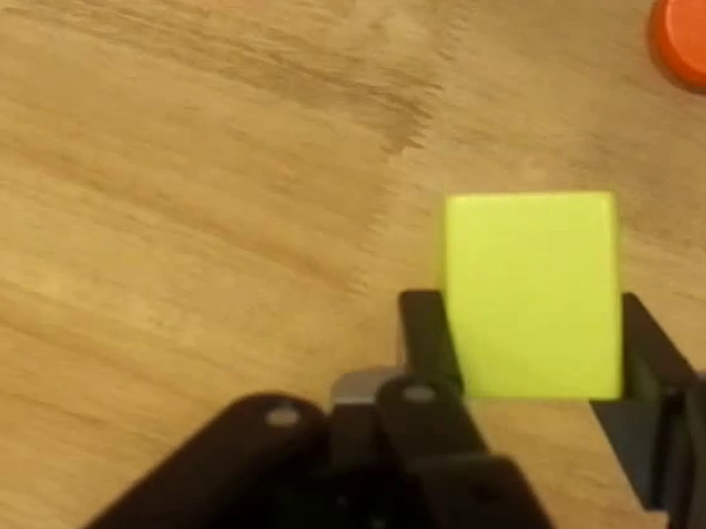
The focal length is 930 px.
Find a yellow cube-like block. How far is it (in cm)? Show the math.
Location: (528, 258)
Opposite edges: (531, 194), (531, 397)
Size in the image = 397 - 194 = 203 px
True size ≈ 3.3 cm
Depth = focal length × true size / size in the image = 930 × 3.3 / 203 = 15.1 cm
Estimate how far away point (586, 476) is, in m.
0.284
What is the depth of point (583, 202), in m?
0.153
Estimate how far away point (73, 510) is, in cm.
28.6
